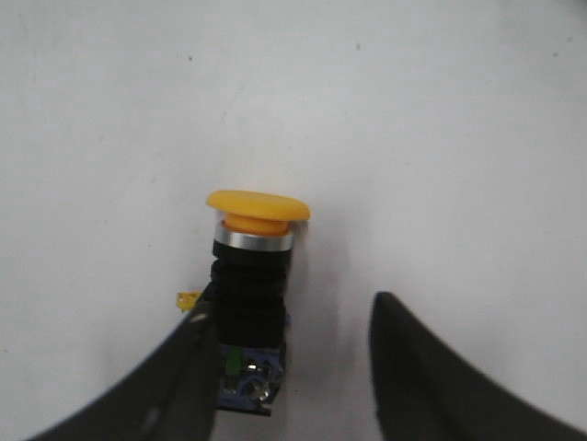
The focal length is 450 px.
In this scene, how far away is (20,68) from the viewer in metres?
0.165

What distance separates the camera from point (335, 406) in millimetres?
181

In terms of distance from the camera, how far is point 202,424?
0.388ft

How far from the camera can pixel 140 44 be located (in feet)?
0.541

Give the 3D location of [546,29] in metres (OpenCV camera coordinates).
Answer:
(0.092, -0.069, 0.163)

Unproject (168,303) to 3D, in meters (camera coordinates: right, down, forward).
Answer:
(-0.049, 0.032, 0.177)

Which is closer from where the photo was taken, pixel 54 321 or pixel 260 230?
pixel 260 230

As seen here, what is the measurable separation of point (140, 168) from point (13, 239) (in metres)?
0.056

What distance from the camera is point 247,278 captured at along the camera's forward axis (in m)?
0.147

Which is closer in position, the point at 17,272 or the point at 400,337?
the point at 400,337

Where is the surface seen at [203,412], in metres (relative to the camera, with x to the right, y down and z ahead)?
(-0.023, 0.049, 0.118)

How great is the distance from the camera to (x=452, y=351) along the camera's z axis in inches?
3.56

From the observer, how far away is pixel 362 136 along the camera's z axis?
0.546 feet

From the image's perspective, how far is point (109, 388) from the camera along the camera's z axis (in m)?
0.077

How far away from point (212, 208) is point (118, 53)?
6.5 cm

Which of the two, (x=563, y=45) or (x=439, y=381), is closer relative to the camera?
(x=439, y=381)

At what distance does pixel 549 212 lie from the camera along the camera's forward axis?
0.561 ft

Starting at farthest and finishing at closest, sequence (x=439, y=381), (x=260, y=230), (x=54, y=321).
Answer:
1. (x=54, y=321)
2. (x=260, y=230)
3. (x=439, y=381)

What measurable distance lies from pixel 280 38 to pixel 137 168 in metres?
0.071

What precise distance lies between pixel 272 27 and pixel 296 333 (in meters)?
0.115

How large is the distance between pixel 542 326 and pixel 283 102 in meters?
0.131

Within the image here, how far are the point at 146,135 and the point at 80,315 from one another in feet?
0.244

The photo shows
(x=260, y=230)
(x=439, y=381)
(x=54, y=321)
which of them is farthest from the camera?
(x=54, y=321)
